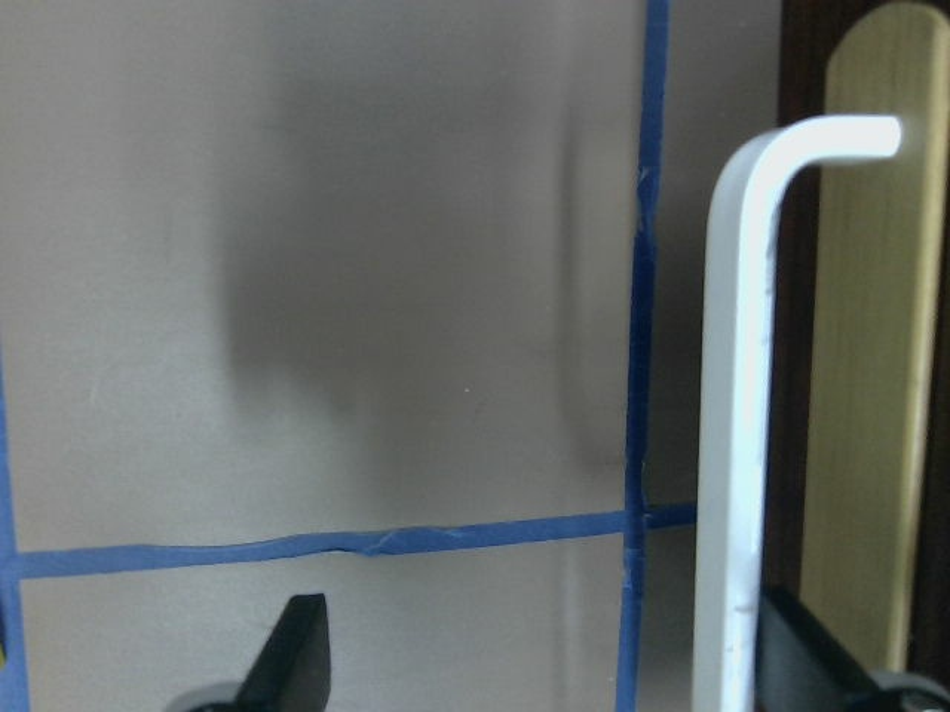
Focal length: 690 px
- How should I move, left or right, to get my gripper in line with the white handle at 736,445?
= right
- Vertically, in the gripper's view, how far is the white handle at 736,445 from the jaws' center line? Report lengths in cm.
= 3.9 up
